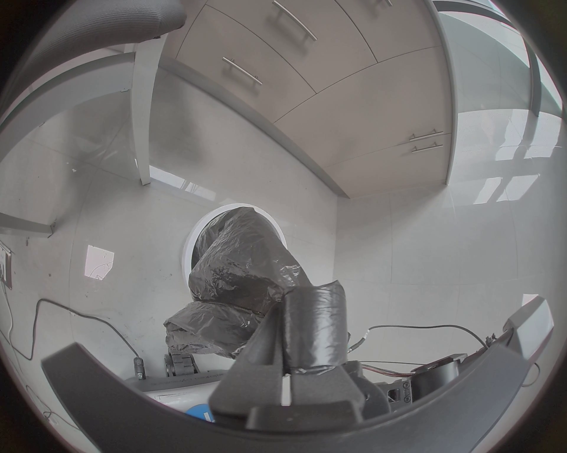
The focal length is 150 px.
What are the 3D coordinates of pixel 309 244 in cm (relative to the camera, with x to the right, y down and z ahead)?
(15.6, 9.7, 87.9)

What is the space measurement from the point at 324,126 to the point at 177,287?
0.78 meters

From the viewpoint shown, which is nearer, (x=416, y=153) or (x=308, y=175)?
(x=416, y=153)

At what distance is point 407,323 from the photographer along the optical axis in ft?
1.96

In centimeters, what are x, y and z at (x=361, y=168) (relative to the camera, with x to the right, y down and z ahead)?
(42.8, -31.9, 74.5)

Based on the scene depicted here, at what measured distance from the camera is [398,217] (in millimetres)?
803

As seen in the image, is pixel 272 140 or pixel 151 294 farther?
pixel 272 140

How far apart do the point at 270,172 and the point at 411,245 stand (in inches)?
34.30

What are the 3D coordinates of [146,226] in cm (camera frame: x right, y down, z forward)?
(-38.3, -0.3, 33.9)

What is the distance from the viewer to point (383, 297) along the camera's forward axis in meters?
0.75

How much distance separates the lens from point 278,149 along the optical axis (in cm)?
74.5

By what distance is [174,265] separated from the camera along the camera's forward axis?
1.269 feet

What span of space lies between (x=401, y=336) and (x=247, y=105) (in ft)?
4.55

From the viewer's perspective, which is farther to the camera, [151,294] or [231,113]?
[231,113]

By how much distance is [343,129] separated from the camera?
538mm

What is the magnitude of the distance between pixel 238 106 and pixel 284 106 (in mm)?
224

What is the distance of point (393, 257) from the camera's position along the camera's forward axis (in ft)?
2.52

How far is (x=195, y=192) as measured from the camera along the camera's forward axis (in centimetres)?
45.0

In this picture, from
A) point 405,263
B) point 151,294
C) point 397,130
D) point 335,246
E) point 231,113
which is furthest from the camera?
point 335,246

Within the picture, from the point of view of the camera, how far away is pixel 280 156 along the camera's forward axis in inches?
29.68

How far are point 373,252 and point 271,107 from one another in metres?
0.94

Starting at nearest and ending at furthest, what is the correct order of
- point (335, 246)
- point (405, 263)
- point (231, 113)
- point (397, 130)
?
1. point (397, 130)
2. point (231, 113)
3. point (405, 263)
4. point (335, 246)

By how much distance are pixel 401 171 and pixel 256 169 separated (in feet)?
2.48
